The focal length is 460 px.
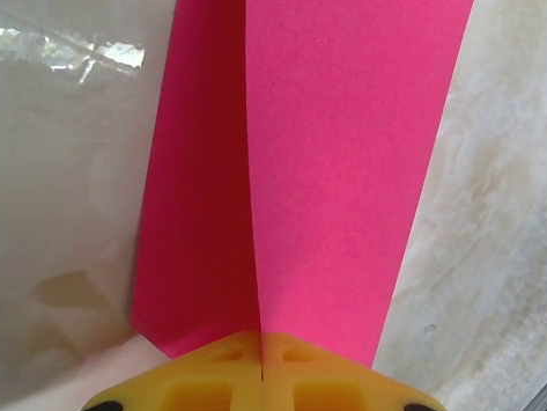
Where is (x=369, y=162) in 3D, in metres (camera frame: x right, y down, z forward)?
(0.026, -0.012, 0.126)

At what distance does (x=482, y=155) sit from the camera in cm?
18.6

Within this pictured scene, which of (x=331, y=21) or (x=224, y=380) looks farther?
(x=331, y=21)

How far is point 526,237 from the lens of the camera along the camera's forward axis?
0.273 meters

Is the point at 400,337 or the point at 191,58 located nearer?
the point at 191,58

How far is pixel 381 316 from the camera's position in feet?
0.552

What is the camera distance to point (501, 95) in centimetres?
17.7

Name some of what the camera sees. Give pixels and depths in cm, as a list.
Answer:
- paper (348, 126): 11.4 cm

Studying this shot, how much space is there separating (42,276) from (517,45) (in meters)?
0.177

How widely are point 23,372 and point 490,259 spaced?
0.737 ft

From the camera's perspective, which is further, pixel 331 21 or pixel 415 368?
pixel 415 368

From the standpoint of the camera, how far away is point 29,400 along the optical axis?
0.279 feet

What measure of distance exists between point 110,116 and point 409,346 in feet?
0.581

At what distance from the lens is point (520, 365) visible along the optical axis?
0.407 metres

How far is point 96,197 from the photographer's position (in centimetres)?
7.9

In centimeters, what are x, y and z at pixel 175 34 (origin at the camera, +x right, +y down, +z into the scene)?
(-1.7, -2.9, 7.7)

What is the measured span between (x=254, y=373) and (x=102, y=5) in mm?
62

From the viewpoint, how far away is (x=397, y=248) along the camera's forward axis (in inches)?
6.19
